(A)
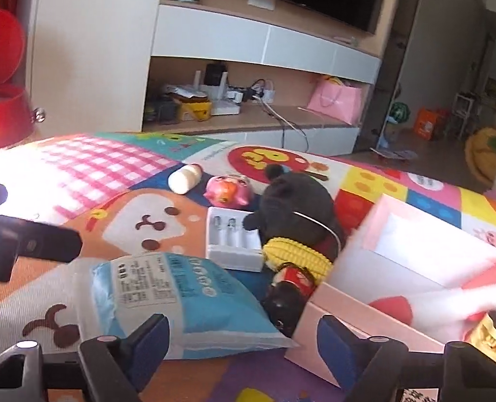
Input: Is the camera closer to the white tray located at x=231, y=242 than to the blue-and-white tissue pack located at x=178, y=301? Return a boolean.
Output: false
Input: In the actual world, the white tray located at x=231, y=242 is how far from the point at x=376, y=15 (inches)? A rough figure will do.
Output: My estimate is 96 in.
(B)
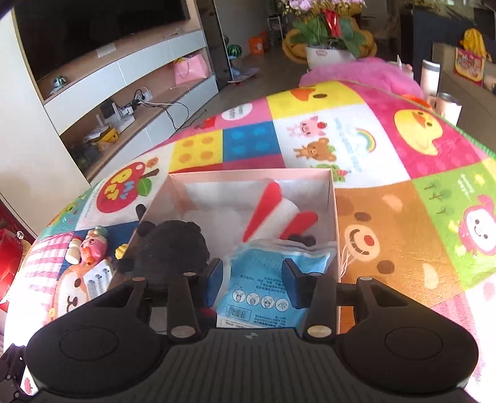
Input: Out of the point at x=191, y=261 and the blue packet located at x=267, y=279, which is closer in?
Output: It looks like the blue packet located at x=267, y=279 is nearer.
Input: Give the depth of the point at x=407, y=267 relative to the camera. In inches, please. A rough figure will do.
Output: That's 8 in.
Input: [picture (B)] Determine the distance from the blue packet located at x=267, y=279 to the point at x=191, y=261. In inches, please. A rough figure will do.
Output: They're about 3 in apart.
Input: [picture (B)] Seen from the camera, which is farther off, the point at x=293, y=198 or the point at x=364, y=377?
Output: The point at x=293, y=198 is deeper.
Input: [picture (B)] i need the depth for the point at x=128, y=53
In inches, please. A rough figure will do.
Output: Looks like 43 in.
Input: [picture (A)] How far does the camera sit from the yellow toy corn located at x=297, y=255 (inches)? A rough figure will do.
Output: Looks like 12 in.
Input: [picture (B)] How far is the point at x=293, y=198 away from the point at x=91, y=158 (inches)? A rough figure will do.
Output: I'd say 53 in.
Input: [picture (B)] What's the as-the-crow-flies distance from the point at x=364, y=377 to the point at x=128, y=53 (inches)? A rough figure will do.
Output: I get 67 in.
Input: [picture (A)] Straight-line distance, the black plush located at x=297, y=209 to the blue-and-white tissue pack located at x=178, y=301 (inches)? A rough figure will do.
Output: approx 6 in
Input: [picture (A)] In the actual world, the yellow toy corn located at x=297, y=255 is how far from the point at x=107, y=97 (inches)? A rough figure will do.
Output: Straight line: 43 in.
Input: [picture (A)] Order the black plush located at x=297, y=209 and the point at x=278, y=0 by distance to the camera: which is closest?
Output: The black plush located at x=297, y=209, it seems.
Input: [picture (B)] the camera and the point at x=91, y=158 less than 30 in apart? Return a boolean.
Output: false
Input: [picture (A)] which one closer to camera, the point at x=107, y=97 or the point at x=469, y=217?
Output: The point at x=469, y=217, it seems.
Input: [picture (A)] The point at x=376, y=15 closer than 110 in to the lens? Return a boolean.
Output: true
